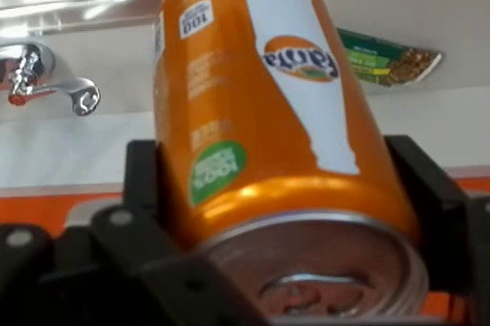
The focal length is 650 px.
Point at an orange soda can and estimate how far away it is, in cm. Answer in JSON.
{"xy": [287, 103], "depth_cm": 14.4}
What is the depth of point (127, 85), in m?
0.714
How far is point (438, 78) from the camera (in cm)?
65.3
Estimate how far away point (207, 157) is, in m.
0.141
